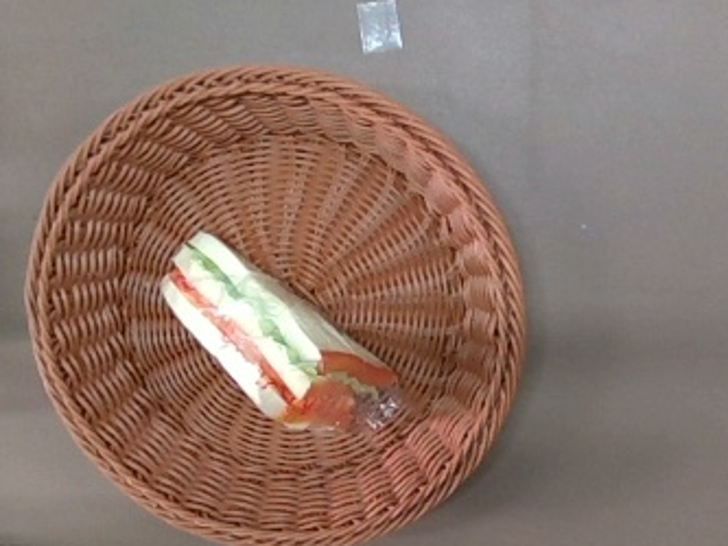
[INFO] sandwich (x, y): (280, 335)
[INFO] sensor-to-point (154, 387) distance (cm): 57.9
